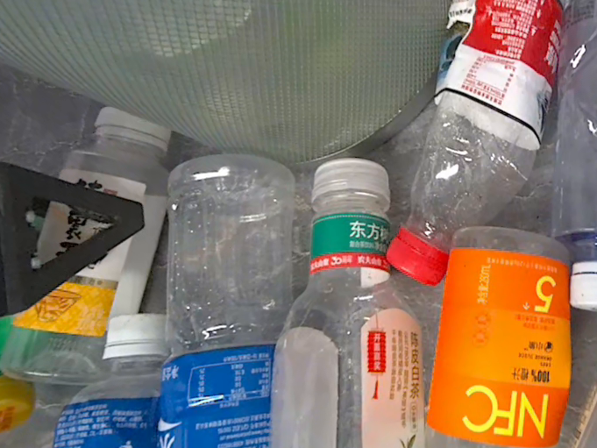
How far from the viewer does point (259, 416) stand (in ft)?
1.027

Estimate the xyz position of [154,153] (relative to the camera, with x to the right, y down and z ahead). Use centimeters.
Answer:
(-8.4, -4.4, 43.7)

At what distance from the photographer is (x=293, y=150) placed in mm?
358

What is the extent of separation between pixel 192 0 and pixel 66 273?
0.566 feet

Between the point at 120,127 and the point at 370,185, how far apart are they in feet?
0.585

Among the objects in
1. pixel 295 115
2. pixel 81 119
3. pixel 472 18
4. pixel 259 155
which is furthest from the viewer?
pixel 81 119

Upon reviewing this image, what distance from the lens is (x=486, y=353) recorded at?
0.814 ft

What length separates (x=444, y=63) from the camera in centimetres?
29.6

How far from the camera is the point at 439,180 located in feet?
0.951

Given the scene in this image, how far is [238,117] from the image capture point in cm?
31.3

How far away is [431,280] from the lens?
11.86 inches

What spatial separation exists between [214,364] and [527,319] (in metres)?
0.152

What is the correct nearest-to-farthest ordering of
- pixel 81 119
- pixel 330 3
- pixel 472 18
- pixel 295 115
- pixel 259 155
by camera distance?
pixel 330 3
pixel 472 18
pixel 295 115
pixel 259 155
pixel 81 119

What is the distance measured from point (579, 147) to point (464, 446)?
133 mm

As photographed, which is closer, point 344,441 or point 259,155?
point 344,441

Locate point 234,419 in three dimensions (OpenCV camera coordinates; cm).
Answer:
(-2.4, 8.4, 31.1)

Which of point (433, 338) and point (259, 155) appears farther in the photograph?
point (259, 155)

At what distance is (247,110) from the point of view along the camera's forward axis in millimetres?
309

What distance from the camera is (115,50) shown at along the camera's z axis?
0.254 meters

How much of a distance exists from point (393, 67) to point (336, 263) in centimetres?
10.1

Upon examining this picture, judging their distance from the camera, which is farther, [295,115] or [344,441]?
[295,115]

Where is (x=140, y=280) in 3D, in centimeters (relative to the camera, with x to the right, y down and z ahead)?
(-8.2, 2.9, 40.3)

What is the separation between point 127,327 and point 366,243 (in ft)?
0.466
